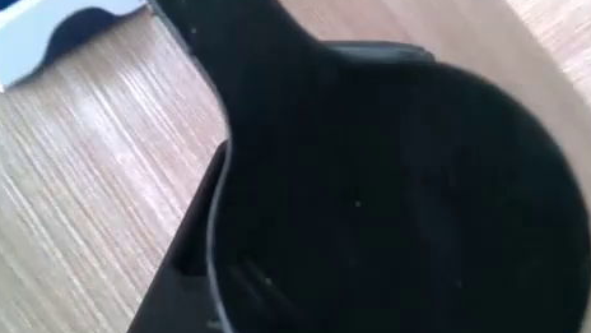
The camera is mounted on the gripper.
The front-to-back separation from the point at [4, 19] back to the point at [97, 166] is 43 mm.
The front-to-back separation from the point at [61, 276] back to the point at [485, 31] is 163 mm.
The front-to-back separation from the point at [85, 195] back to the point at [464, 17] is 147 mm.
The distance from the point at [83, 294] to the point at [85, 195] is 54 mm.
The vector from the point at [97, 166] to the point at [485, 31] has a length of 340 mm.
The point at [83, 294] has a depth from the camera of 216 mm.
